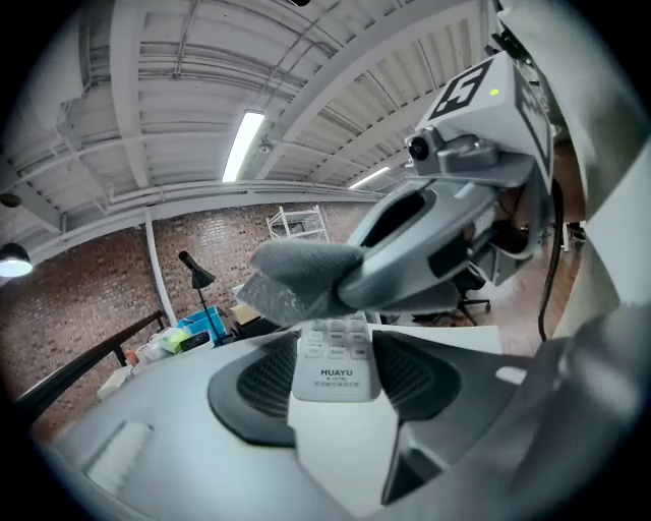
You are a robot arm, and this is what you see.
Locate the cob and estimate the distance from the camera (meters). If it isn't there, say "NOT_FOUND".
NOT_FOUND
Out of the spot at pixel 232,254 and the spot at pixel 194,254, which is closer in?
the spot at pixel 194,254
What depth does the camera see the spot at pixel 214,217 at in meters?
about 2.29 m
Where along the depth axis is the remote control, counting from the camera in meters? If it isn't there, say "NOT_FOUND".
about 0.07 m
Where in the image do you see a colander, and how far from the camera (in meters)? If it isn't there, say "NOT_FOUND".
NOT_FOUND
